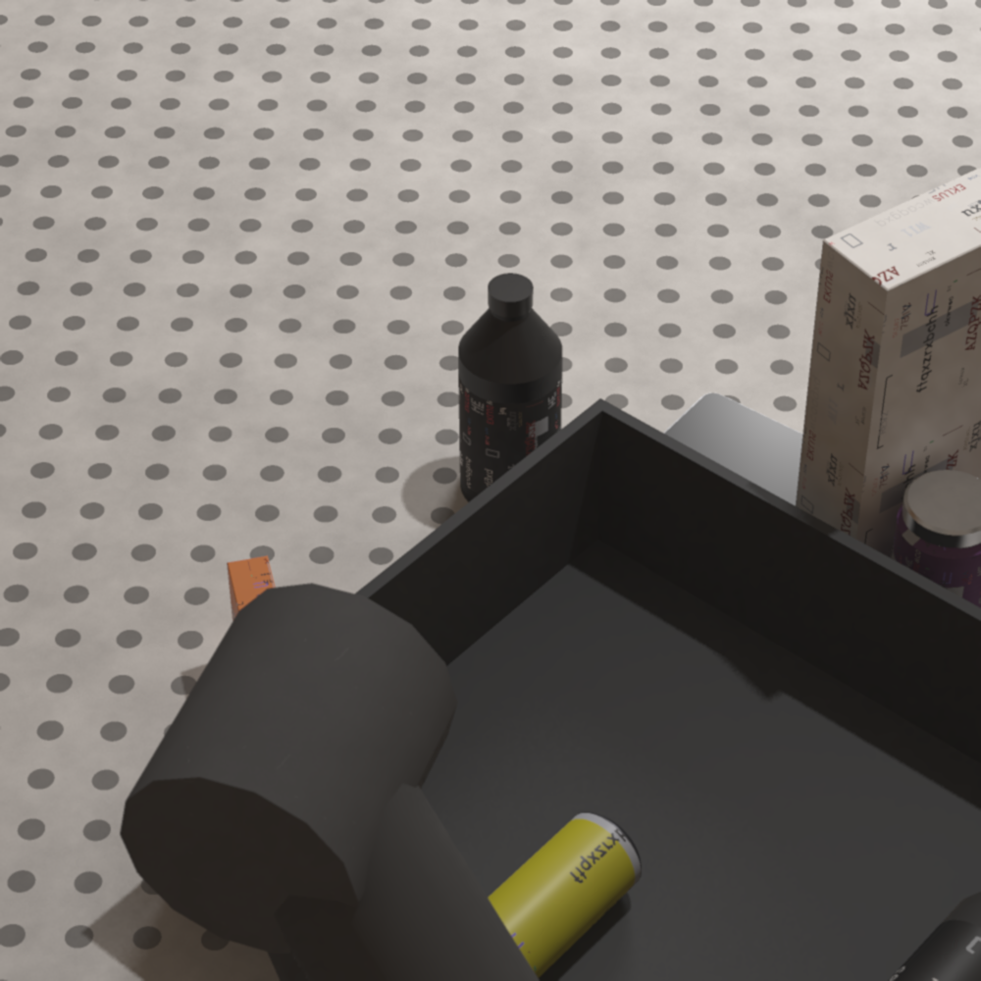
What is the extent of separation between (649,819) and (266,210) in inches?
26.57

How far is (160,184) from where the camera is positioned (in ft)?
6.909

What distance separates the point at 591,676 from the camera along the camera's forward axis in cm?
171.6

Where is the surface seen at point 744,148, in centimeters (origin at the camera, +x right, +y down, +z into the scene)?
(20.4, -27.5, 213.9)

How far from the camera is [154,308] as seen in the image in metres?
1.994

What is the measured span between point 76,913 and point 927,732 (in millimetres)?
540

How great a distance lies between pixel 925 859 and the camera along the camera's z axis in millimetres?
1606

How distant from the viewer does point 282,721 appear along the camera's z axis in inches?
38.62

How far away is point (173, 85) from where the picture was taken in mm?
2205

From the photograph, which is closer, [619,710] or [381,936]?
[381,936]

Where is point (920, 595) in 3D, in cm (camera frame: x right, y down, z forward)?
(26.1, 6.4, 161.4)

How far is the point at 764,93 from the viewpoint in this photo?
2.194 m

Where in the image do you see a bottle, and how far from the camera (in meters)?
(506,385), 1.745 meters

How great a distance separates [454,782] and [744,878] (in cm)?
19.0

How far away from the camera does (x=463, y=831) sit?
1623 millimetres

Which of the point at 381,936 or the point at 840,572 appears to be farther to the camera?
the point at 840,572

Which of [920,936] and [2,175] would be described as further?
[2,175]

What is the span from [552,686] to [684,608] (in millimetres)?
112
